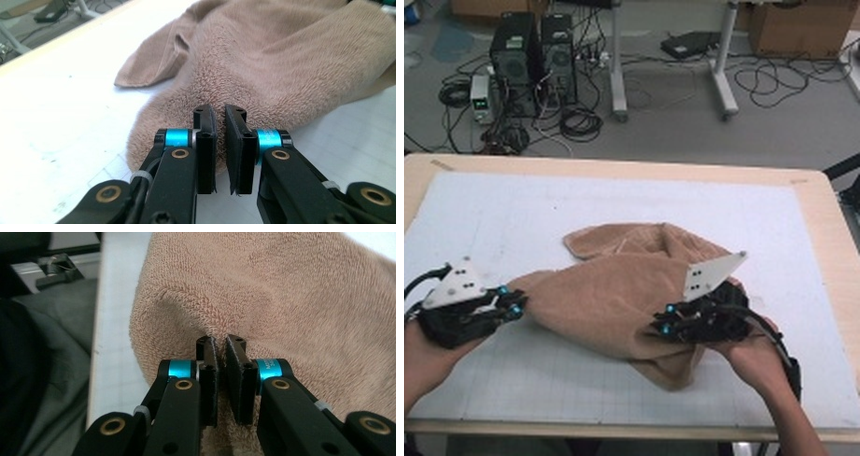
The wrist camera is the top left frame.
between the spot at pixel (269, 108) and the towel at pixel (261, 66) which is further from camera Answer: The towel at pixel (261, 66), I'd say.
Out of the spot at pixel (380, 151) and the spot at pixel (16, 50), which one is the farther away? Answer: The more distant is the spot at pixel (16, 50).
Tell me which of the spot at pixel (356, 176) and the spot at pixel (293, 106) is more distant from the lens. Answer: I think the spot at pixel (356, 176).
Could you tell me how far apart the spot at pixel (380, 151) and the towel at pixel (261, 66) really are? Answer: About 15.5 centimeters apart.
